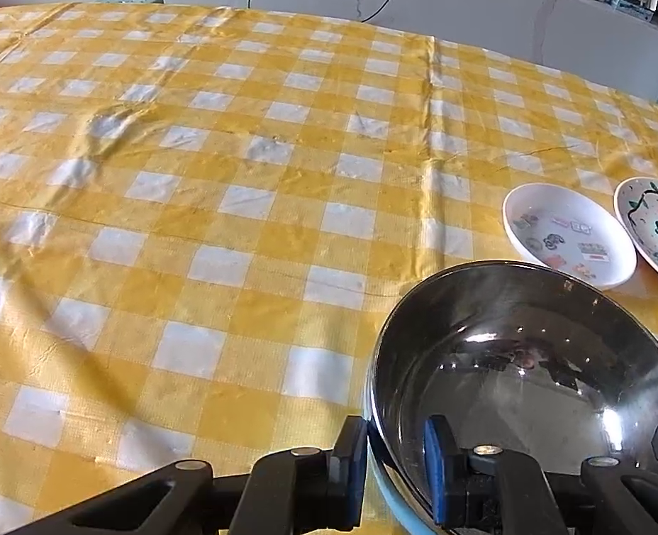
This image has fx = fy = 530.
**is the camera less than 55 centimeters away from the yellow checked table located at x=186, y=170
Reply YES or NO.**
YES

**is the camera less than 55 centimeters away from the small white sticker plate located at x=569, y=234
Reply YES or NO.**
YES

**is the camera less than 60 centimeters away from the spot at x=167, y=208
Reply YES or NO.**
YES

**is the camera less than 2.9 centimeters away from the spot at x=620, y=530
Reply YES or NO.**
NO

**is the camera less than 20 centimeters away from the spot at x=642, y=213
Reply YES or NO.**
NO

